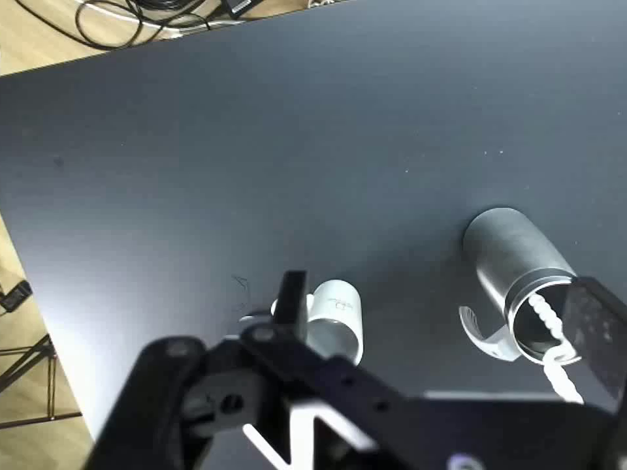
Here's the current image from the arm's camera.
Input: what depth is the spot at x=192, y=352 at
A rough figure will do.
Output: 109 mm
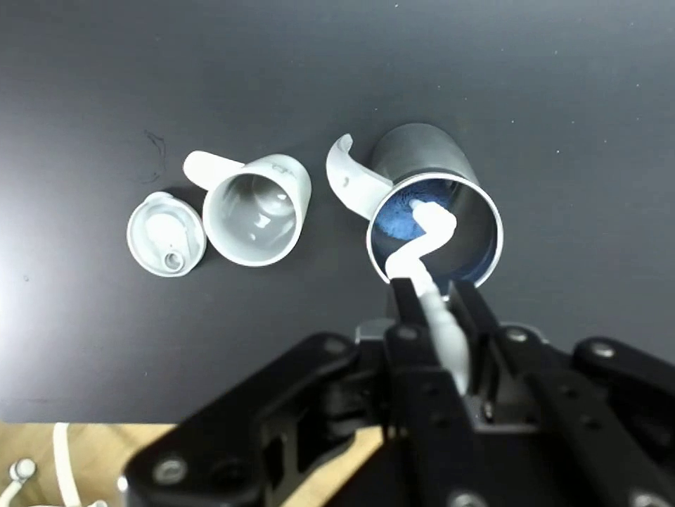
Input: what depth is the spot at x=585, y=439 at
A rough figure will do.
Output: 84 mm
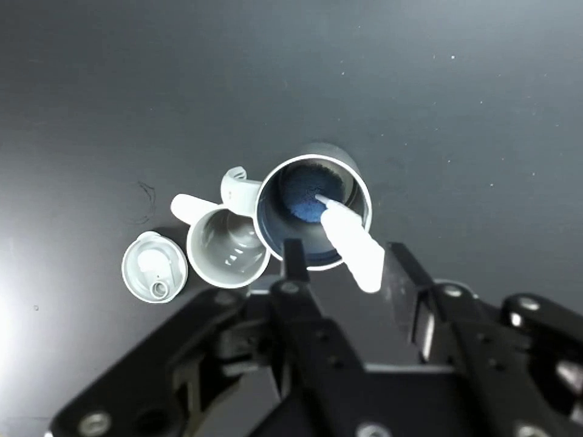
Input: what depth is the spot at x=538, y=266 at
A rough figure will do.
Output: 549 mm
